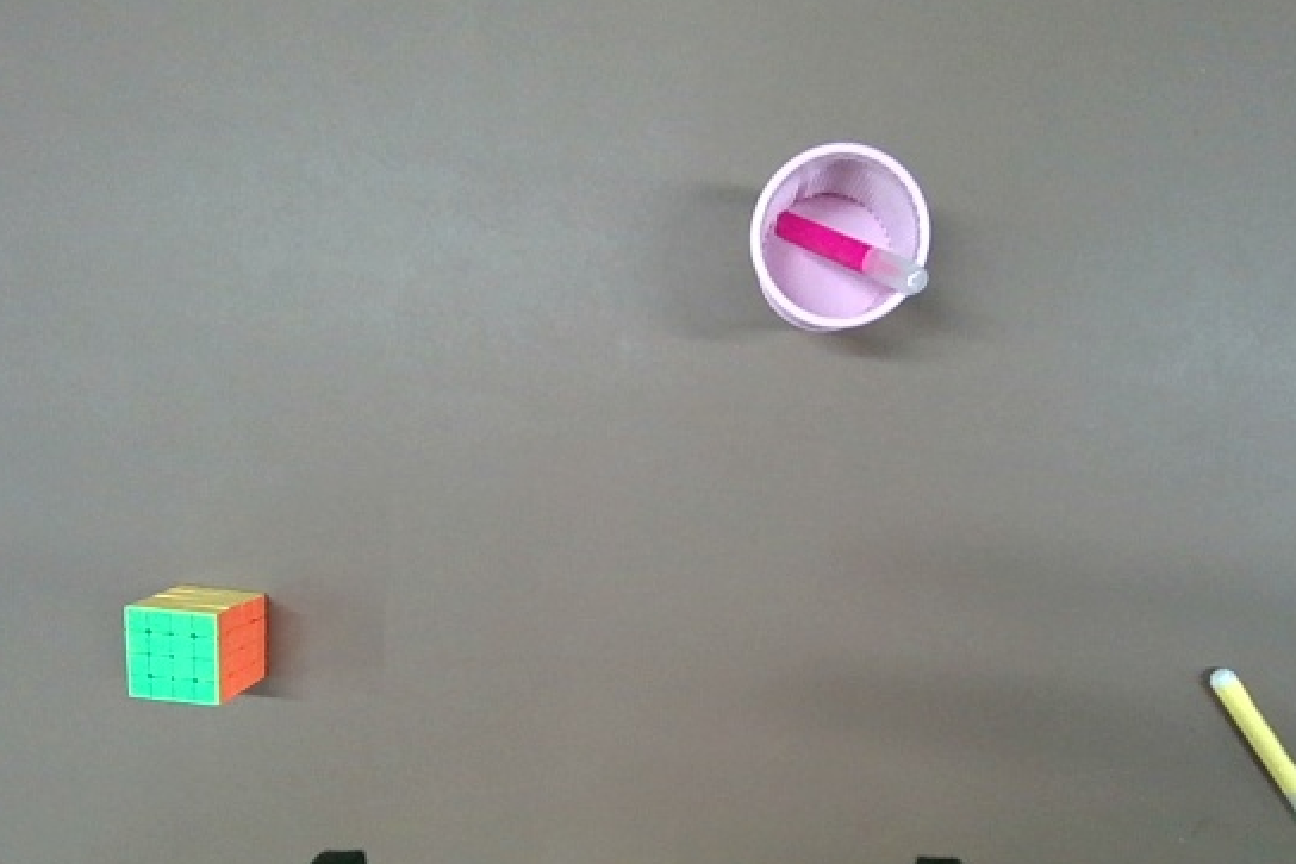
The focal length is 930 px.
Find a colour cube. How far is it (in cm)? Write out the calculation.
Pixel: (196, 639)
Opposite edges: (195, 586), (195, 703)
Span in the image = 703 - 586 = 117 px
Actual span ≈ 7.8 cm
Distance = focal length * actual span / span in the image = 930 * 7.8 / 117 = 62.0 cm
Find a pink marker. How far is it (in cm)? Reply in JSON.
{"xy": [811, 234], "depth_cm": 51.6}
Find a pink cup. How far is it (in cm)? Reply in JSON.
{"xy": [851, 186], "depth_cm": 52.0}
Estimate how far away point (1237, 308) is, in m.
0.553
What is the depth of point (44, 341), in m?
0.595
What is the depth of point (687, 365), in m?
0.577
